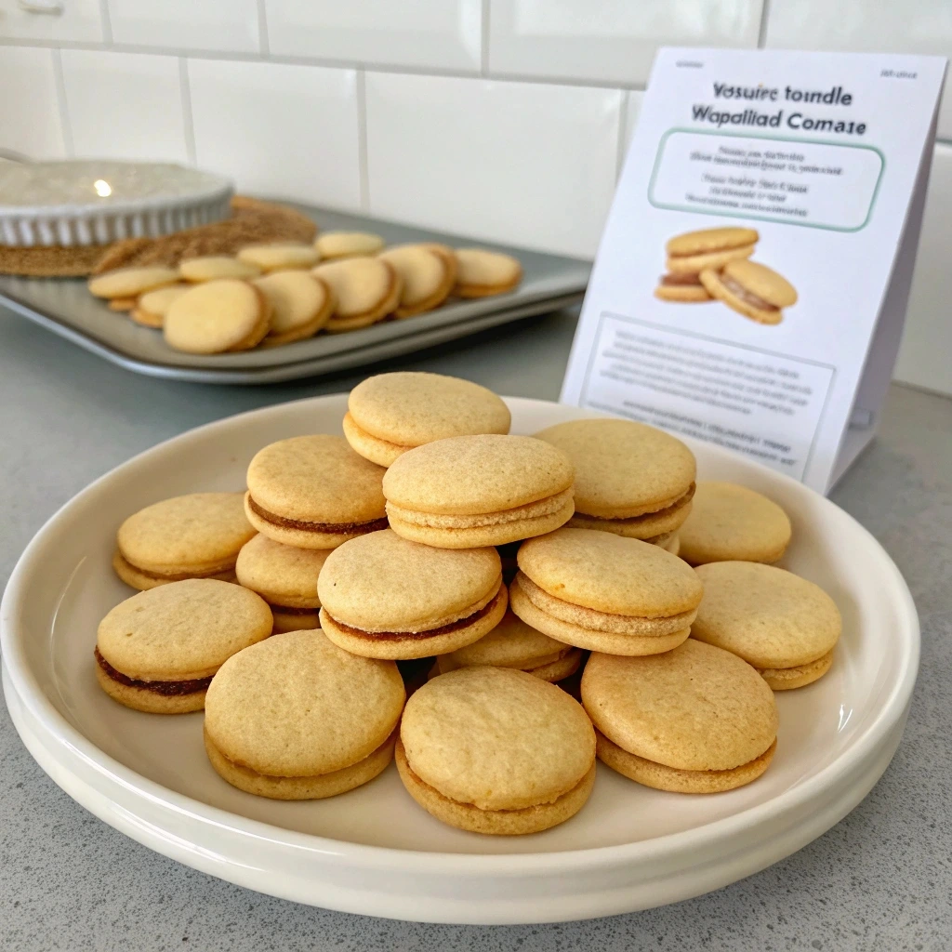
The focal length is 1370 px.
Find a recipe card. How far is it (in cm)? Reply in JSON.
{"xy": [763, 254], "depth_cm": 54.1}
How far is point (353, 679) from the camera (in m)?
0.392
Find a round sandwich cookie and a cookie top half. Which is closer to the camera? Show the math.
Round sandwich cookie: at (497, 751), depth ≈ 36.8 cm
Cookie top half: at (477, 474), depth ≈ 40.8 cm
Compare the depths: 36.8 < 40.8
Closer to the camera: round sandwich cookie
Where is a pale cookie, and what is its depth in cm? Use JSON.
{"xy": [680, 717], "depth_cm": 38.2}
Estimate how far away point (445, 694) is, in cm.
39.0
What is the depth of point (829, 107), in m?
0.523
